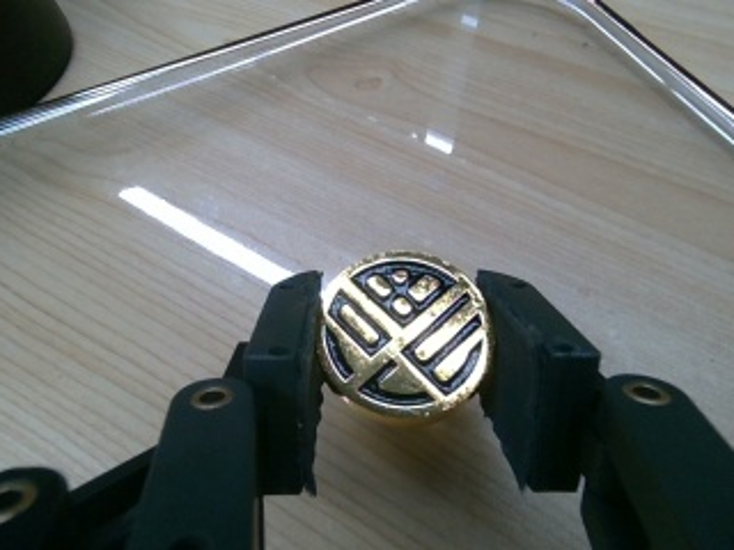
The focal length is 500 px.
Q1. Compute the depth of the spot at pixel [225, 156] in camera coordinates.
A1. Looking through the camera, the spot at pixel [225, 156] is about 16.1 cm away.

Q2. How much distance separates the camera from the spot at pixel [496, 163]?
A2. The camera sees the spot at pixel [496, 163] at a depth of 15.4 cm.

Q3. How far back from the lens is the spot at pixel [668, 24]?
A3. From the lens, the spot at pixel [668, 24] is about 18.0 cm away.

